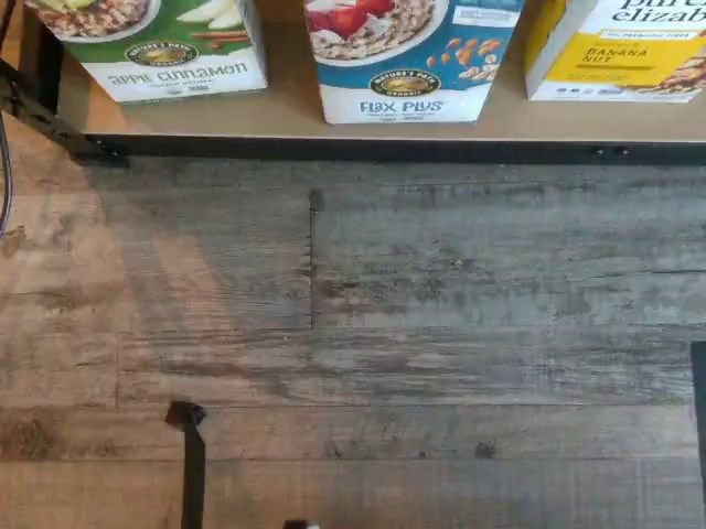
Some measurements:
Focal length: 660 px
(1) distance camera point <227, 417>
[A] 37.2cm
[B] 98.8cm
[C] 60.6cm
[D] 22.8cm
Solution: C
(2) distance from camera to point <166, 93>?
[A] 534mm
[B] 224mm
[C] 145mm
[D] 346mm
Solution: A
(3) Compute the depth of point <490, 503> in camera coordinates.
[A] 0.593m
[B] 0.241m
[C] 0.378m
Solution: A
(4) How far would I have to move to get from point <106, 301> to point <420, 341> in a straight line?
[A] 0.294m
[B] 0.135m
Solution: A
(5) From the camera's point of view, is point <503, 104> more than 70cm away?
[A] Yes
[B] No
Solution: B
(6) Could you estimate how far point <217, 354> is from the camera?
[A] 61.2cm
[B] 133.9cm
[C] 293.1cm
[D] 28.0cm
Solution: A
